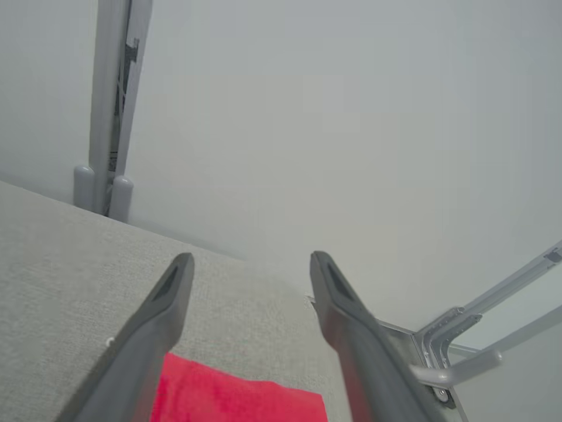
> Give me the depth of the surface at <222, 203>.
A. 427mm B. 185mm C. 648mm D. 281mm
C
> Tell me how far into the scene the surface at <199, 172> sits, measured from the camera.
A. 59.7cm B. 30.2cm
A
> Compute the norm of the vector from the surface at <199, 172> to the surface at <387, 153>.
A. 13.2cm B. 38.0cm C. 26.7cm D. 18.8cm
B
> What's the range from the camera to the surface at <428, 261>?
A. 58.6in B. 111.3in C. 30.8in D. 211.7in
C
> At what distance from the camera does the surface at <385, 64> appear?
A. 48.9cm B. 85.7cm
A
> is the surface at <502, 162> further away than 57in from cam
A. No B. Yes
A
